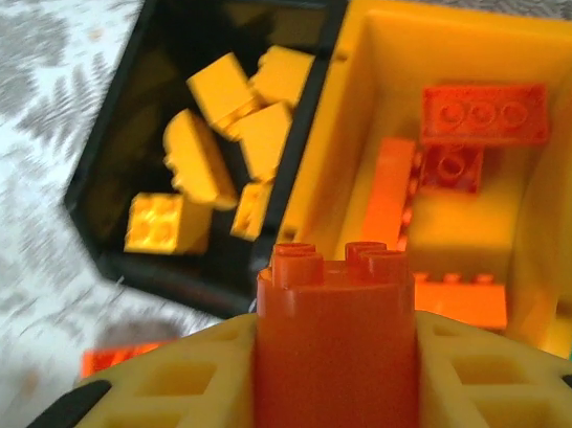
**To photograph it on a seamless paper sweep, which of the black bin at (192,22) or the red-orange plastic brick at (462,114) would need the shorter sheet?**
The red-orange plastic brick.

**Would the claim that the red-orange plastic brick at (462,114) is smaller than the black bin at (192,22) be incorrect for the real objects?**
No.

